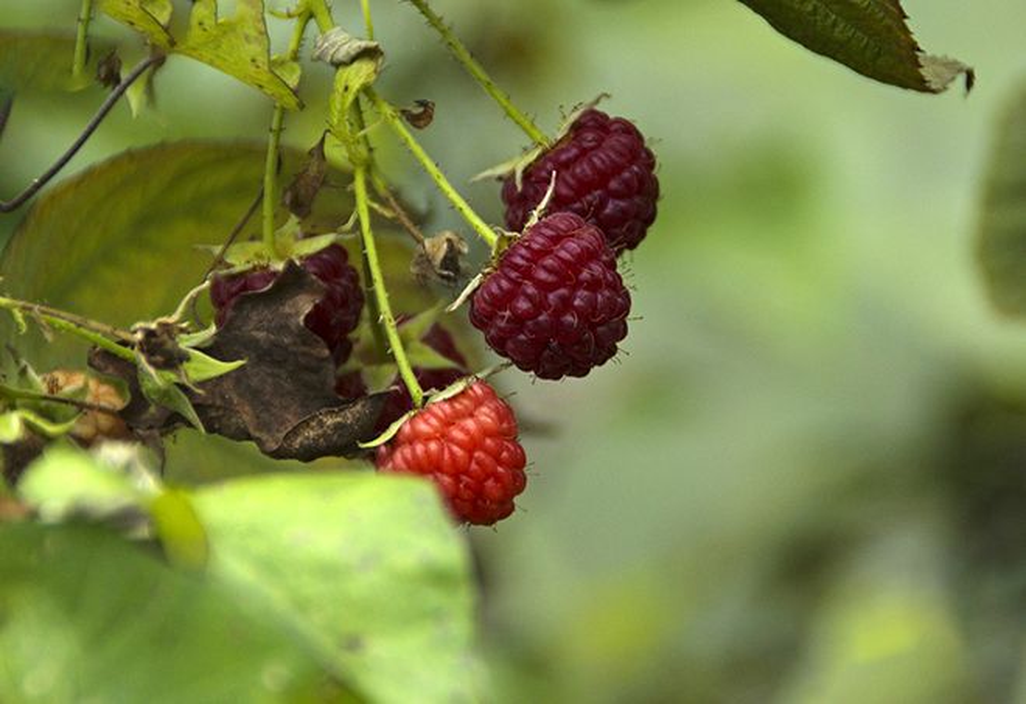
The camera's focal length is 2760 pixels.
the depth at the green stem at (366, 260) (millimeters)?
319 mm.
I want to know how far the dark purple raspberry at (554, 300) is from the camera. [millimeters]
316 mm.
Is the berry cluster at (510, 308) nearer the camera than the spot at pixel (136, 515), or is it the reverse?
The spot at pixel (136, 515).
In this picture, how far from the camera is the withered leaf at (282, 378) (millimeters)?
298 mm.
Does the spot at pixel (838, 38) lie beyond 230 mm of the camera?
Yes.
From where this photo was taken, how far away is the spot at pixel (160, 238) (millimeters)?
337 mm.
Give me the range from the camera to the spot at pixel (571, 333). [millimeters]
316 mm.
